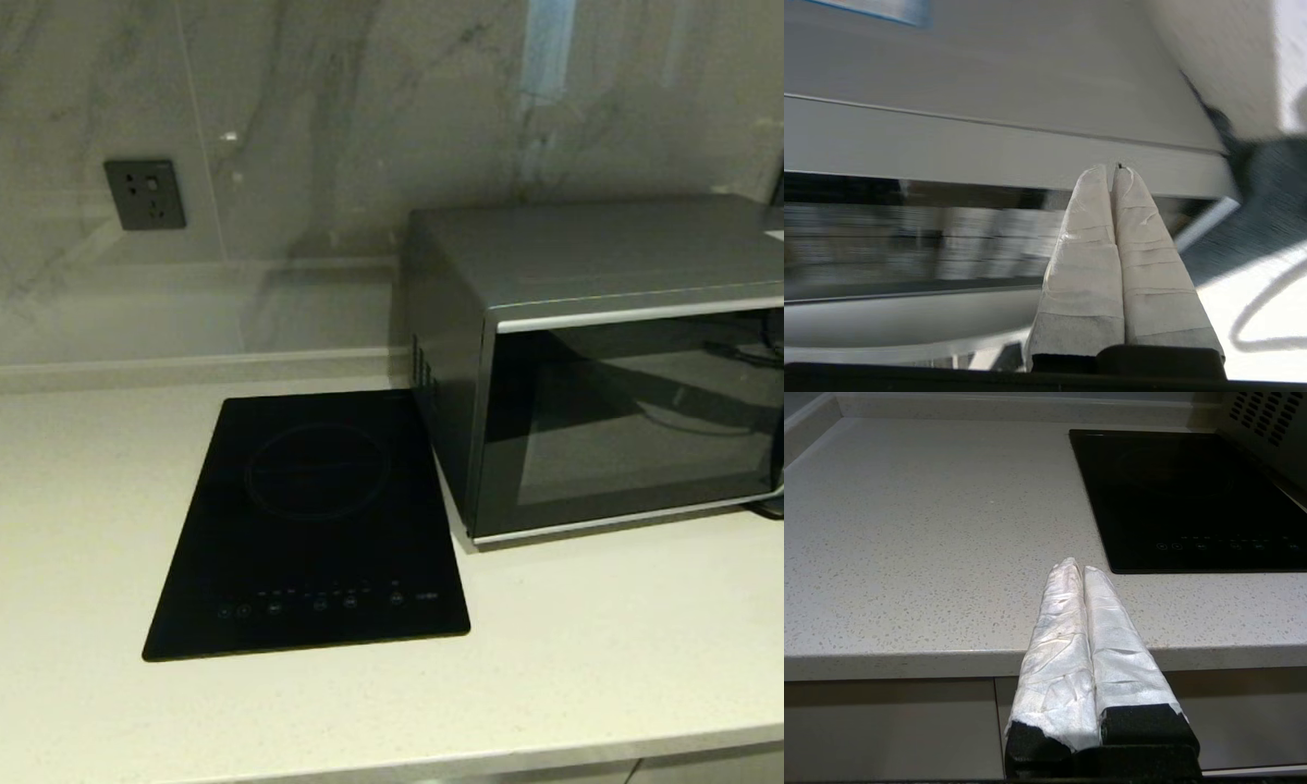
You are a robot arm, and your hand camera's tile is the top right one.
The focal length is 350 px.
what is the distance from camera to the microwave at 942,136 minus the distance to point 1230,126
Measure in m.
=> Approx. -0.059 m
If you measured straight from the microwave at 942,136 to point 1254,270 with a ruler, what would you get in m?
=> Approx. 0.166 m
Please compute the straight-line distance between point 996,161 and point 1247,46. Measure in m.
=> Approx. 0.149 m
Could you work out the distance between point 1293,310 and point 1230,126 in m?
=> Approx. 0.099 m
